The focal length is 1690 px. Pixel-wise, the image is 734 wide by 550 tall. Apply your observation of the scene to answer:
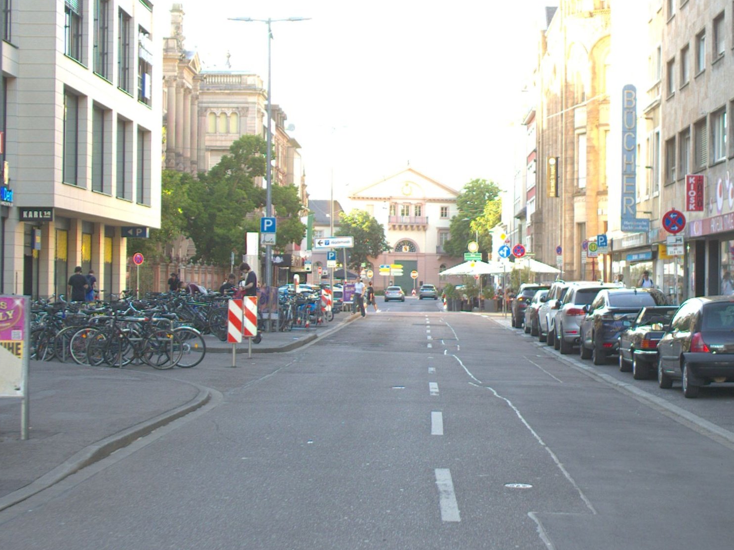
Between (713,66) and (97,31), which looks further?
(97,31)

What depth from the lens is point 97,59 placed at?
62.0 metres

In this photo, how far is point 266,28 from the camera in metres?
46.2

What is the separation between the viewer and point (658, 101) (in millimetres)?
71979

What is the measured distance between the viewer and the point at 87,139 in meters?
62.0

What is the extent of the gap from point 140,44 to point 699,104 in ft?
80.9

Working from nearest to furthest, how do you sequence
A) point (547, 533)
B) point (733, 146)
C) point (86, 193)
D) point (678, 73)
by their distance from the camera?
point (547, 533) < point (733, 146) < point (86, 193) < point (678, 73)

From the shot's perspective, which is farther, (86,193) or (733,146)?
(86,193)

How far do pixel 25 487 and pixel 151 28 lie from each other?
198 feet

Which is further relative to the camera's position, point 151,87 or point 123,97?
point 151,87

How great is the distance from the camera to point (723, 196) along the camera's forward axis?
54190 millimetres

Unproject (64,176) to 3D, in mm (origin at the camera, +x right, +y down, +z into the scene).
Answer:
(-10113, -3261, 56727)

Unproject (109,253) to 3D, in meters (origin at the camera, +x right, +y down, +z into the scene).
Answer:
(-10.84, -0.91, 71.55)

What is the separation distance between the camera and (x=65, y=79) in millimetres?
56750

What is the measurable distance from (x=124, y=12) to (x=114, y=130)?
466 cm

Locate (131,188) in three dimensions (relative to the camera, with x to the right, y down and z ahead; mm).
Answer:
(-9348, -3402, 67305)

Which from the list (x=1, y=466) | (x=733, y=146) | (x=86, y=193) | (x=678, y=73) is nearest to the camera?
(x=1, y=466)

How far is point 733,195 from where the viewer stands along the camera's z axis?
52.1 metres

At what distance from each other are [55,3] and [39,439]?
144ft

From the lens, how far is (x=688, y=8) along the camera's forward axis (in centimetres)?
6416

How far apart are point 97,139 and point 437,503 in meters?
51.0

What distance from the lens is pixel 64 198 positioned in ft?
186

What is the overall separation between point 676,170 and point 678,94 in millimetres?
3729
